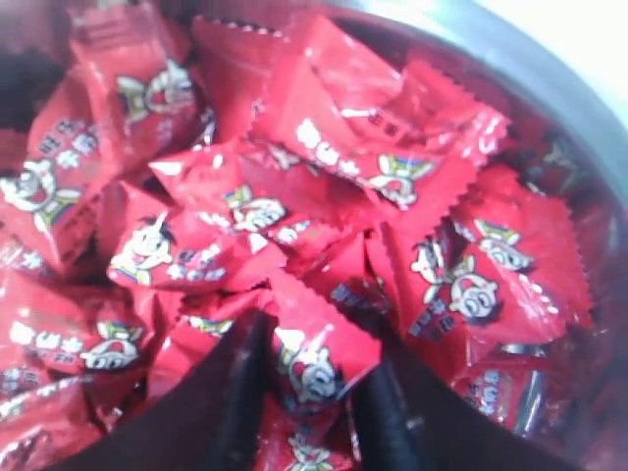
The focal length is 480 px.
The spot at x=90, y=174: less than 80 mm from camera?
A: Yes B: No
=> B
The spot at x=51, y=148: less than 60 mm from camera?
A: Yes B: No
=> B
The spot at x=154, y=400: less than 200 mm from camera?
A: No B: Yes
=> B
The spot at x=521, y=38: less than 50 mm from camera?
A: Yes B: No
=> B
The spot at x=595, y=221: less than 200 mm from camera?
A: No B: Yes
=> B
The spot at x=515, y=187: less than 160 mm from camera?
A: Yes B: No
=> A
